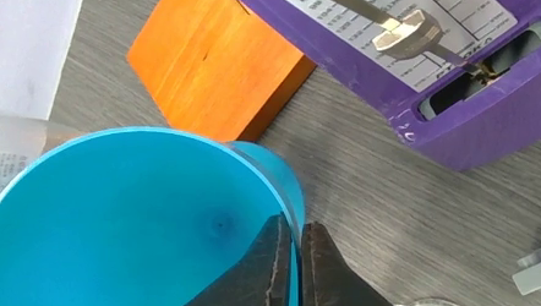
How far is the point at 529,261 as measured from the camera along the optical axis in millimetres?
214

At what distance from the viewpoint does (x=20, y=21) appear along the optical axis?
1.690 feet

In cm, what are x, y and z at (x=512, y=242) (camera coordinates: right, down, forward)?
(11.6, 4.3, 24.5)

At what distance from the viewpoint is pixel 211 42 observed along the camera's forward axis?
34.1cm

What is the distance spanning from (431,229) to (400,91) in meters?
0.101

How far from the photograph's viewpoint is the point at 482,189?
0.837 feet

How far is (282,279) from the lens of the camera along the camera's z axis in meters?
0.099

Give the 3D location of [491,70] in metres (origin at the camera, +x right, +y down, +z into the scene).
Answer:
(0.085, -0.032, 0.199)

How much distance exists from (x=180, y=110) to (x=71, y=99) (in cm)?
15.8

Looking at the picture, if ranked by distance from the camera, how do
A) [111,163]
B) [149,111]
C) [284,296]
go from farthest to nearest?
[149,111], [111,163], [284,296]

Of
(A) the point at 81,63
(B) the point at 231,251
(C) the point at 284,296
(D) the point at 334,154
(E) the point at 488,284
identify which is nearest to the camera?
(C) the point at 284,296

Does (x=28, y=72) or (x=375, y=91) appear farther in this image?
(x=28, y=72)

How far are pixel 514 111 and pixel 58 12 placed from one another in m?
0.466

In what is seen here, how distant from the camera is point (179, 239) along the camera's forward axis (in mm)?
177

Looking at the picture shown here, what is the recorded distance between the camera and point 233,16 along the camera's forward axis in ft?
1.086

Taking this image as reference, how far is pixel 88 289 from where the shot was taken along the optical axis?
0.159 m

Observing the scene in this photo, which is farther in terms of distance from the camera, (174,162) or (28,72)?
(28,72)

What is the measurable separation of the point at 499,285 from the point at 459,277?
20 millimetres

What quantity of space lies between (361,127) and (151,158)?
6.68 inches

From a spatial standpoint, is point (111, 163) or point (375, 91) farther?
point (375, 91)

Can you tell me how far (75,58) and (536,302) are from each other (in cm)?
40.2

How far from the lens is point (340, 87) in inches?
12.07

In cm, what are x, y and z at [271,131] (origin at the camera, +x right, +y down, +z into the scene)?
(0.1, -1.3, 33.6)
